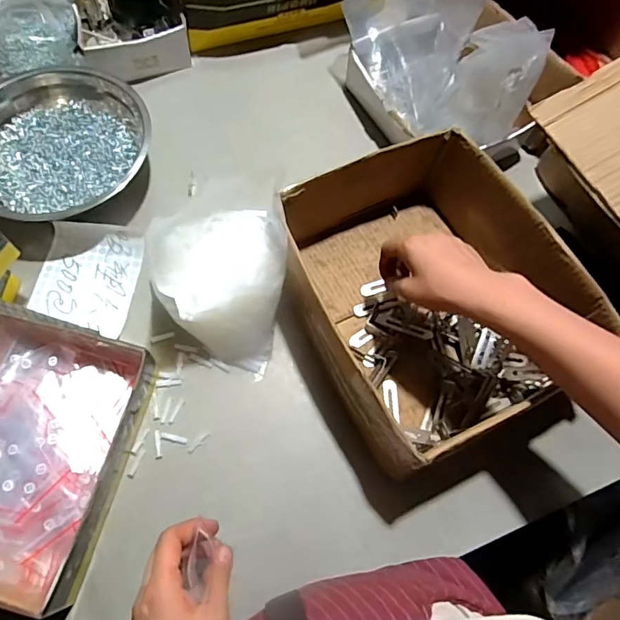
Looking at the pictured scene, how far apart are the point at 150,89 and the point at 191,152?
5.33 inches

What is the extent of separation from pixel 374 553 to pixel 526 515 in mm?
167

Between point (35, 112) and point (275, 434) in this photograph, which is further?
point (35, 112)

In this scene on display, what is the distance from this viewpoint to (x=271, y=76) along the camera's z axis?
75.7cm

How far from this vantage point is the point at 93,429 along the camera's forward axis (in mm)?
475

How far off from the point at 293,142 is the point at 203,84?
176 mm

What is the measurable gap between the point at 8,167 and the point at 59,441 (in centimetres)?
39.1

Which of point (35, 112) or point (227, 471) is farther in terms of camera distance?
point (35, 112)

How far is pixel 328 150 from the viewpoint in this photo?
0.712 m

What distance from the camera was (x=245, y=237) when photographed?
1.810 feet

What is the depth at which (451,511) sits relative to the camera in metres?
0.530

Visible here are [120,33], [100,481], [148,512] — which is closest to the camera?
[100,481]

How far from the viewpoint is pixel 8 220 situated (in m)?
0.565

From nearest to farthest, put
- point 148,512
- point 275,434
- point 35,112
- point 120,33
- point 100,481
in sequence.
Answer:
1. point 100,481
2. point 148,512
3. point 275,434
4. point 35,112
5. point 120,33

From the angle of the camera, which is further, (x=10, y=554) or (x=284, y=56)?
(x=284, y=56)

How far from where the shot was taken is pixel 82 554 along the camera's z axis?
0.428m

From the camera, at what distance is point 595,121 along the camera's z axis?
1.710ft

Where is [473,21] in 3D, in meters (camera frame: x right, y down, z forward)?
(0.206, -0.371, 0.630)

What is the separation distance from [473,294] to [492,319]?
27 mm

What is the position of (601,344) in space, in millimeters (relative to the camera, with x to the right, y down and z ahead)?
(227, 27, 399)

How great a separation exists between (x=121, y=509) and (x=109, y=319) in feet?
0.717

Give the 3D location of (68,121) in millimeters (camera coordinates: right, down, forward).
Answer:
(-353, -274, 659)

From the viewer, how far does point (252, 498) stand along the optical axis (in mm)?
521
